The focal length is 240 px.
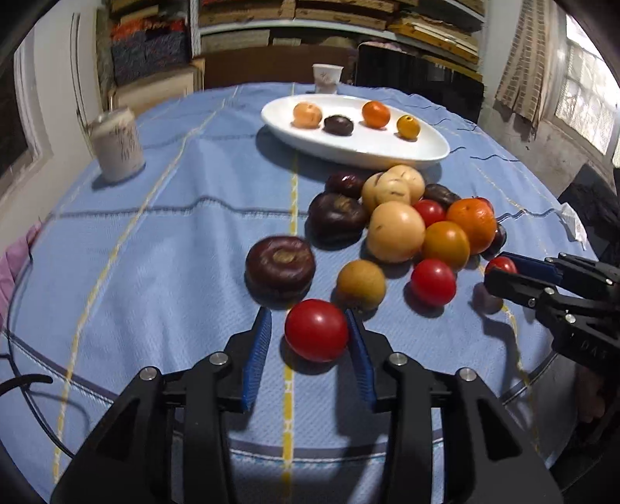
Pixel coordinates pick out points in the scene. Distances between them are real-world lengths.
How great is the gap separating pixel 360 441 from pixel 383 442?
1.2 cm

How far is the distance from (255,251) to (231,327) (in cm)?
4.5

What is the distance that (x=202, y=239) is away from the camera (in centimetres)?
16.2

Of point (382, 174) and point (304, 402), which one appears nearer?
point (304, 402)

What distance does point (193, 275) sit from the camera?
0.466ft

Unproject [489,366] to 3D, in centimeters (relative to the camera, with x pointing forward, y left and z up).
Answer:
(10.4, -11.5, -7.0)

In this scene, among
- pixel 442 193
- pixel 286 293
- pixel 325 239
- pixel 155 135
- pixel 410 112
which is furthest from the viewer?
pixel 410 112

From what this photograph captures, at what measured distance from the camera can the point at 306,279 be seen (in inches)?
5.24

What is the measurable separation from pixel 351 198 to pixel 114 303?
190 mm

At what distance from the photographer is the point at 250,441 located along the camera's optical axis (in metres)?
0.083

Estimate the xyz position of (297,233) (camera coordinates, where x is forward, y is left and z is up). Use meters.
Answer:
(0.175, 0.007, 0.016)

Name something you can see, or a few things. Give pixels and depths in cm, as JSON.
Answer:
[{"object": "red tomato", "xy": [317, 330], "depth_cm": 10.0}, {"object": "drink can", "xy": [117, 145], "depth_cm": 18.9}]

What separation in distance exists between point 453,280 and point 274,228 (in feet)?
0.424

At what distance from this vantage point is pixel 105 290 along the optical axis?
12.7 centimetres

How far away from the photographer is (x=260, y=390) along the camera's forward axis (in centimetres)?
10.1

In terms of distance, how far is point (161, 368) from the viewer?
0.099 metres

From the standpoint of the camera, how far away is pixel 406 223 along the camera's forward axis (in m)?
0.140

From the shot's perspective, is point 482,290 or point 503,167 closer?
point 482,290
